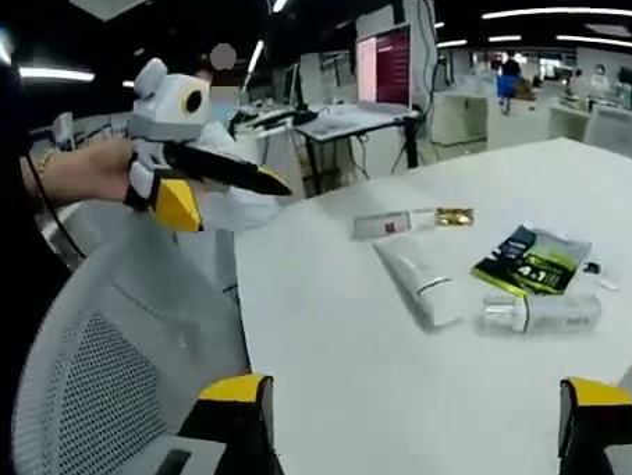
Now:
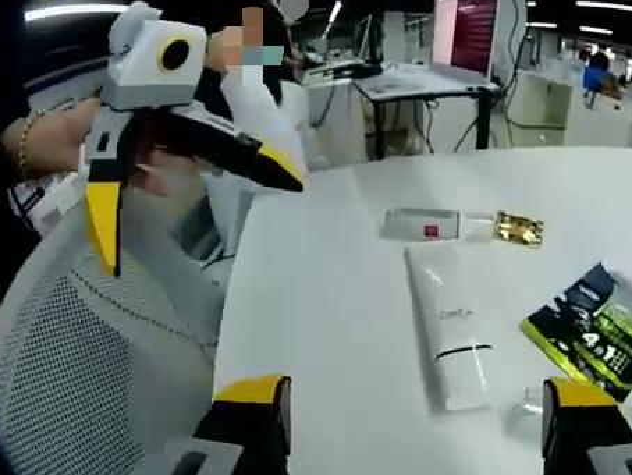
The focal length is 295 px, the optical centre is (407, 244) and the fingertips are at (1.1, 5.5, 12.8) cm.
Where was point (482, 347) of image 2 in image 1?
[446, 279]
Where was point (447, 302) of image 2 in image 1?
[414, 267]
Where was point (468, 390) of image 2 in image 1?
[444, 306]
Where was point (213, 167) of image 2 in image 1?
[221, 185]
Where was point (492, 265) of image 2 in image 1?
[440, 242]
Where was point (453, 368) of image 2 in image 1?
[430, 295]
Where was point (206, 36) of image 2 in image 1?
[208, 88]
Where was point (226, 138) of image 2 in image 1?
[231, 163]
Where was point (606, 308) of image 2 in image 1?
[532, 250]
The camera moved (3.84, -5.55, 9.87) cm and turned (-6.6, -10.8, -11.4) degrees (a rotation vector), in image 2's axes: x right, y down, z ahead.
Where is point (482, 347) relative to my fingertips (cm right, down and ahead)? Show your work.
Same point in image 1: (446, 279)
Lens distortion: too large to triangulate
Depth ≈ 19.0 cm
Right of the camera ≈ 5.2 cm
Down from the camera ≈ 7.1 cm
Offset = (right, down, depth) - fingertips = (5.2, 7.1, 19.0) - (1.1, 5.5, 12.8) = (4.1, 1.6, 6.2) cm
Is that point where the fingertips would close? no
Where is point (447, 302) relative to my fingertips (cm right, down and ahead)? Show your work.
Same point in image 1: (414, 267)
Lens distortion: small
With the camera's turn undone = (414, 267) rotated by (6.6, 10.8, 11.4) degrees = (469, 240)
Parallax in y = 240 - 302 = -62 px
Pixels from centre = 240 - 244 = -4 px
Depth = (focal length * move down - pixels from centre * move ahead) / parallax = (295 * (-5.55) - (-4) * 9.87) / (-62) = (-1637.25 - (-39.48)) / (-62) = -1597.77 / (-62) = 25.8 cm
Right of the camera ≈ 3.6 cm
Down from the camera ≈ 5.3 cm
Offset = (right, down, depth) - fingertips = (3.6, 5.3, 25.8) - (1.1, 5.5, 12.8) = (2.5, -0.2, 13.0) cm
Is that point where the fingertips would close? no
